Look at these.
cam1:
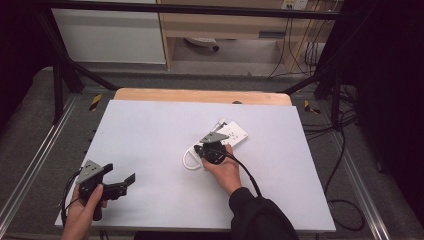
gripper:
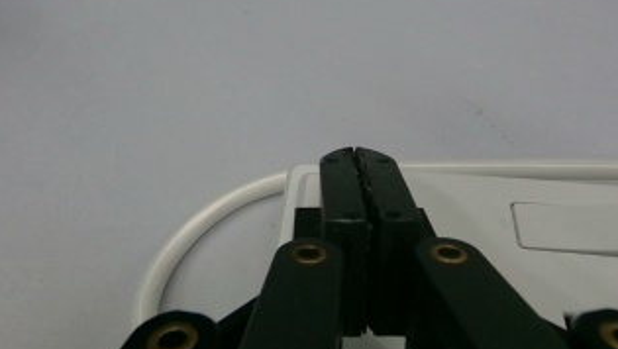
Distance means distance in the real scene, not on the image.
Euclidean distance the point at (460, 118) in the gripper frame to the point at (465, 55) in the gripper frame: 39 mm.
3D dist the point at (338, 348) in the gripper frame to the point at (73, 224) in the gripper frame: 122 mm.
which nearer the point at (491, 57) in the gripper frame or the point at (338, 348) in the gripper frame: The point at (338, 348) in the gripper frame.
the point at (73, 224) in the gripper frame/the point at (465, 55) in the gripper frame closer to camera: The point at (73, 224) in the gripper frame.
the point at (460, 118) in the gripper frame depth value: 164 mm.
